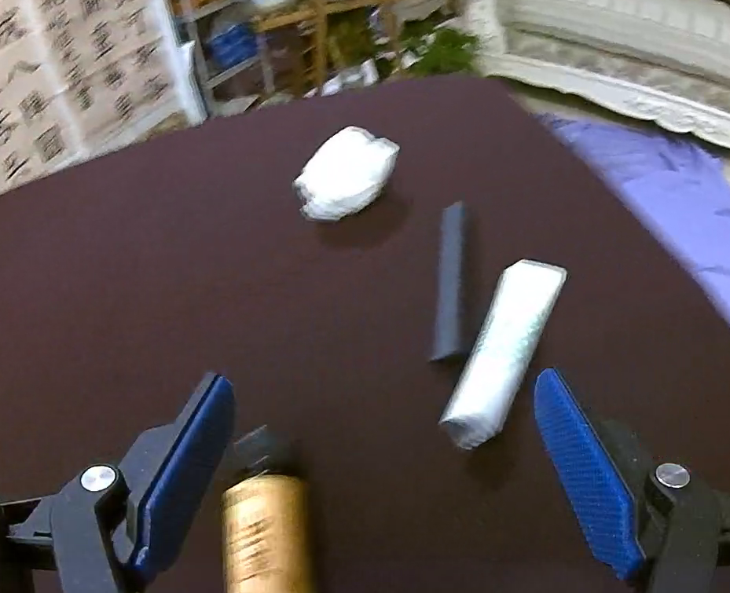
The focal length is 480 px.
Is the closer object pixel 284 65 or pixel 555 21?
pixel 555 21

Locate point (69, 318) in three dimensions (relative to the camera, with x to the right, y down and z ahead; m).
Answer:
(-0.167, 0.015, 0.236)

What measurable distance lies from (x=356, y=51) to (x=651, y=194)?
3.259 feet

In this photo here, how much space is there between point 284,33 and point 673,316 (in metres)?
1.601

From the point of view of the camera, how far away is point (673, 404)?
0.527ft

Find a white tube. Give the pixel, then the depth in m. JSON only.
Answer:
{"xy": [501, 353], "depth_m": 0.176}

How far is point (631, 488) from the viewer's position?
68 mm

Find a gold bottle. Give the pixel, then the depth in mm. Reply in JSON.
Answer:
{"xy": [269, 553], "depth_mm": 127}

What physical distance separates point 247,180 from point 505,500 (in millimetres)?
248

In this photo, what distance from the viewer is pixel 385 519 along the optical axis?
152 millimetres

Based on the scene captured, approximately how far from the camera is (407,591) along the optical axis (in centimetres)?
13.3

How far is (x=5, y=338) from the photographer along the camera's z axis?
231mm

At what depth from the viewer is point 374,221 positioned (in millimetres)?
259

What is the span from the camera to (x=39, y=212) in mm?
325

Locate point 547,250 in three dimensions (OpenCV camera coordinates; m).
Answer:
(0.091, -0.022, 0.227)

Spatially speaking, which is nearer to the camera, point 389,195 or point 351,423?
point 351,423

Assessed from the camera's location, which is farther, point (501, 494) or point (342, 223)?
point (342, 223)

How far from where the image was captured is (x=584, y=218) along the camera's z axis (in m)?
0.241

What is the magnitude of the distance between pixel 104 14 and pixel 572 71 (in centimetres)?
141.2
